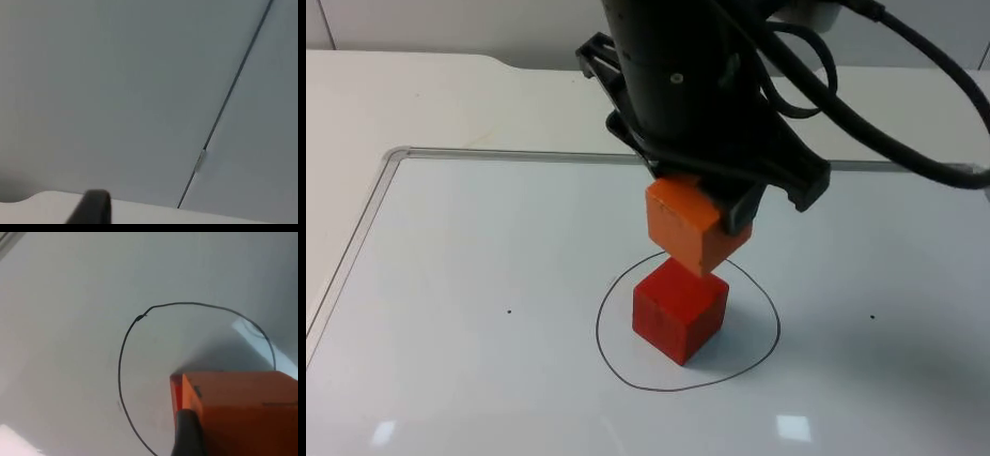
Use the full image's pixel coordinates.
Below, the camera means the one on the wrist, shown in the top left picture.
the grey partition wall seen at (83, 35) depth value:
21 in
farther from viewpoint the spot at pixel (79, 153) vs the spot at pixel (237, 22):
The spot at pixel (79, 153)
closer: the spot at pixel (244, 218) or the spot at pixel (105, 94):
The spot at pixel (105, 94)
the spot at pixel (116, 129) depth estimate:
25 in
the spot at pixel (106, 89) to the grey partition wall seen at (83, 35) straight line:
3 in
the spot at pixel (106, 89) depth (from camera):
23 in
